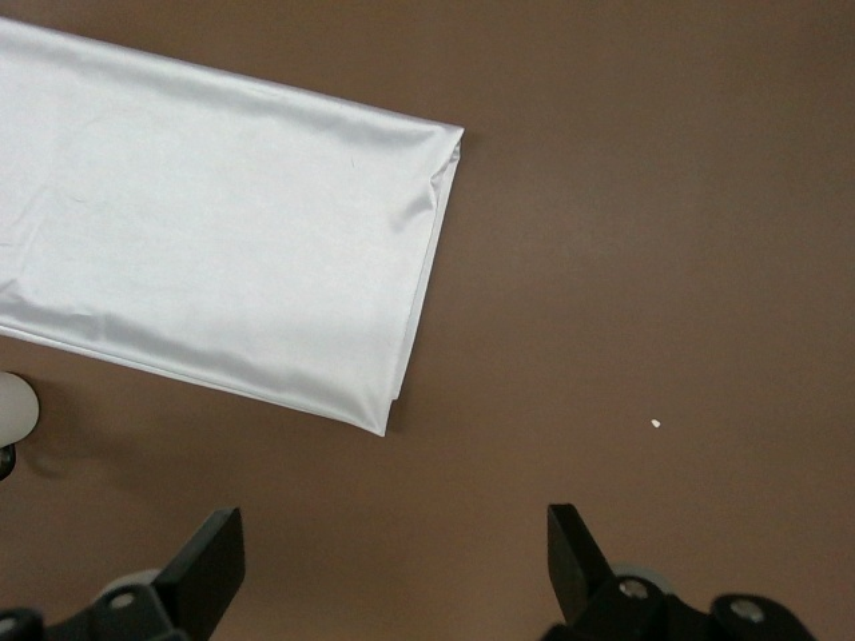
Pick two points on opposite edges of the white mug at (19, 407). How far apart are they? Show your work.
Real size ≈ 7.3 cm
Edges: (19, 377), (19, 440)
Apparent size = 440 - 377 = 63 px
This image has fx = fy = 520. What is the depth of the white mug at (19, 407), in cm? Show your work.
Distance = focal length · real size / apparent size = 520 · 7.3 / 63 = 60.3 cm
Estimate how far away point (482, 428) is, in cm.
59.4
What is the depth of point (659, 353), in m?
0.578
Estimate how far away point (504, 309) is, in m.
0.581
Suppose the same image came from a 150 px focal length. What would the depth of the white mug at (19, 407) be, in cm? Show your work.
Distance = focal length · real size / apparent size = 150 · 7.3 / 63 = 17.4 cm
